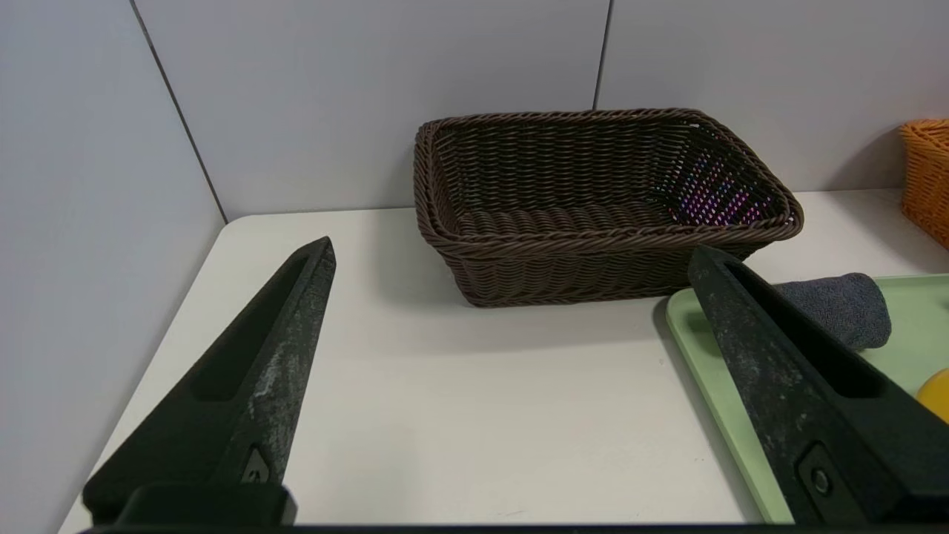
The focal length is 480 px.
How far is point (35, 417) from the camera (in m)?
0.278
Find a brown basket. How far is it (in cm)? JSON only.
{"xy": [594, 208], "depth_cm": 51.6}
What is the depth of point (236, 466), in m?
0.067
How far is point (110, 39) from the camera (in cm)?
35.9
